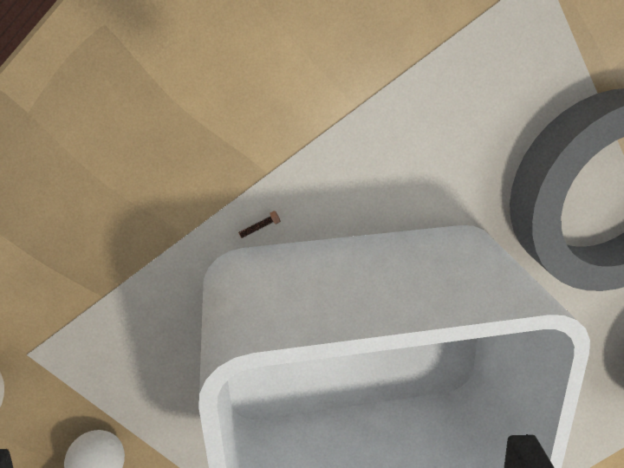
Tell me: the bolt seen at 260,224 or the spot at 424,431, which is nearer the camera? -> the bolt seen at 260,224
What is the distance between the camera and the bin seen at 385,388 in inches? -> 13.3 in
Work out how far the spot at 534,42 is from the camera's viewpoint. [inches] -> 10.3 in
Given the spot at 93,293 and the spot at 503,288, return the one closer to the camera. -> the spot at 503,288
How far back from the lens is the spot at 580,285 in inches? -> 11.8 in
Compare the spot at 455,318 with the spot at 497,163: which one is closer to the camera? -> the spot at 455,318
